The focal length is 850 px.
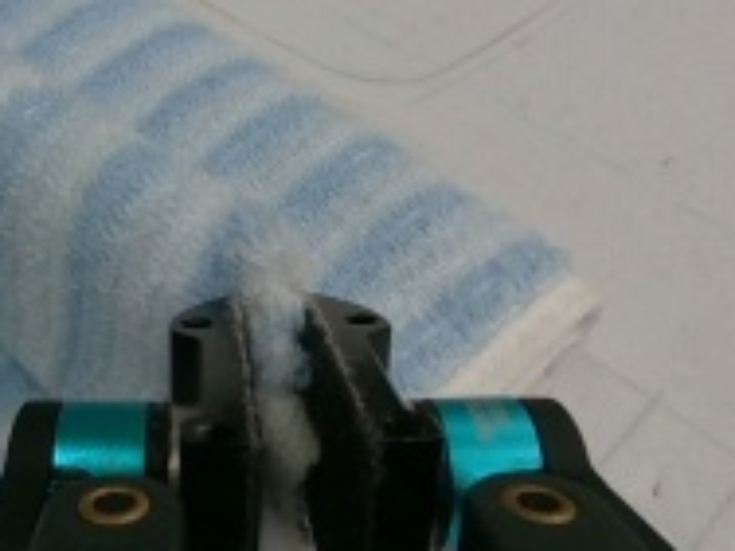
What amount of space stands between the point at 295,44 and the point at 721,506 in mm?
154

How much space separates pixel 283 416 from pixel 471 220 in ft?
0.247

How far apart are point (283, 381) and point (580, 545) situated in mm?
40

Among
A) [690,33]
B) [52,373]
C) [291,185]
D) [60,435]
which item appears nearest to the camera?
[60,435]

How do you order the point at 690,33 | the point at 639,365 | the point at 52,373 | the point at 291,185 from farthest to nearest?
the point at 690,33
the point at 639,365
the point at 291,185
the point at 52,373

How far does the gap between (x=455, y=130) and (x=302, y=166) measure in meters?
0.073

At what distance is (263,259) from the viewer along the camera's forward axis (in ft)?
0.356

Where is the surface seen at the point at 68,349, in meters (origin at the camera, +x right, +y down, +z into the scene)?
(-0.048, 0.012, 0.132)

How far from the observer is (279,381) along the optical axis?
0.097 m

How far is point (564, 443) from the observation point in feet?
0.282

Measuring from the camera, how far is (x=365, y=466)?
3.09 inches

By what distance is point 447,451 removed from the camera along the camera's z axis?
0.082 metres

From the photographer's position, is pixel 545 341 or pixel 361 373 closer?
pixel 361 373

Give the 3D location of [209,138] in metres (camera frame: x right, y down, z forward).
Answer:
(-0.031, -0.027, 0.168)

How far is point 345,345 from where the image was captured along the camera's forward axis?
3.63 inches

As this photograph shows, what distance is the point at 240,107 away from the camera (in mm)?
173

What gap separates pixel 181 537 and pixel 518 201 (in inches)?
6.43

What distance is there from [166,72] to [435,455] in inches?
4.91

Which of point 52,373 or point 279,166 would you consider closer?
point 52,373

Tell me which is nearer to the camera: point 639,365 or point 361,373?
point 361,373

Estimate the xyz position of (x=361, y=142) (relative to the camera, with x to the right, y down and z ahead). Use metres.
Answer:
(-0.002, -0.026, 0.171)

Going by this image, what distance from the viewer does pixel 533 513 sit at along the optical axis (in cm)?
7.1

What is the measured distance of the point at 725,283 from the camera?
0.683 feet
